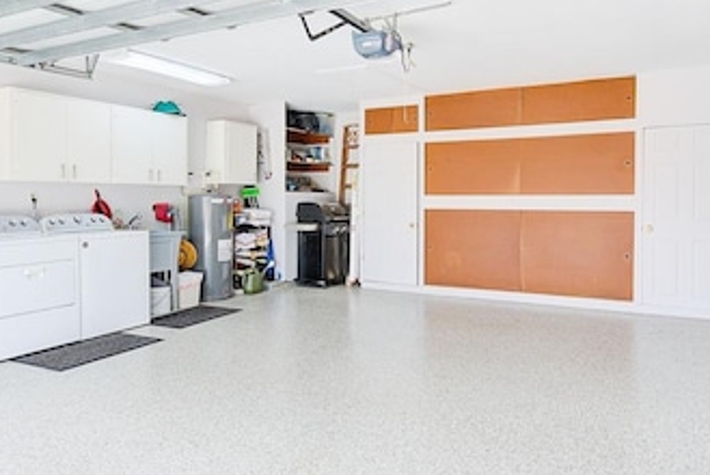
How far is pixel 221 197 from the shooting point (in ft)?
24.1

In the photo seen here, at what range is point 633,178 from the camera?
19.3 feet

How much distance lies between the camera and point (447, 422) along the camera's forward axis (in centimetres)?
319

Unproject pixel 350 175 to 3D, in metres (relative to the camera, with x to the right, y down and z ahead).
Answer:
(-0.05, -1.01, 8.73)

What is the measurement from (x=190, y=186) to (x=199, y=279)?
4.41 ft

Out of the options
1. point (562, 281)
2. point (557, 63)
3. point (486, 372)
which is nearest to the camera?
point (486, 372)

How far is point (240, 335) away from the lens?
208 inches

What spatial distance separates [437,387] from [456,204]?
3707mm

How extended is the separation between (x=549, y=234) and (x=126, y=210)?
498 cm

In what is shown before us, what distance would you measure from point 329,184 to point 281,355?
470 centimetres

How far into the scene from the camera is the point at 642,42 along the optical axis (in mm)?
4571

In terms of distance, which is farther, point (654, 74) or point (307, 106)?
point (307, 106)

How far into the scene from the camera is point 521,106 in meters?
6.50

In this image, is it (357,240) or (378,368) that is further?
(357,240)

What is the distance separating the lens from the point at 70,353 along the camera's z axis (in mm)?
4762

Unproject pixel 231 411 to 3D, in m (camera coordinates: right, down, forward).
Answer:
(-0.73, 1.04, 3.43)

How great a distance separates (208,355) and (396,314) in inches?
88.1

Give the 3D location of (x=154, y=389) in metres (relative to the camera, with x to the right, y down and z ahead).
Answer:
(-1.34, 1.01, 3.84)

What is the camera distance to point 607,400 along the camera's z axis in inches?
136

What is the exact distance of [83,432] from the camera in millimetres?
3150

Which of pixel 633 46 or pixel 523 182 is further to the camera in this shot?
pixel 523 182

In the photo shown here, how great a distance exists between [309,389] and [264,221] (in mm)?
4518

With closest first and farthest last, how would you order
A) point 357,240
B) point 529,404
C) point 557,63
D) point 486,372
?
point 529,404
point 486,372
point 557,63
point 357,240
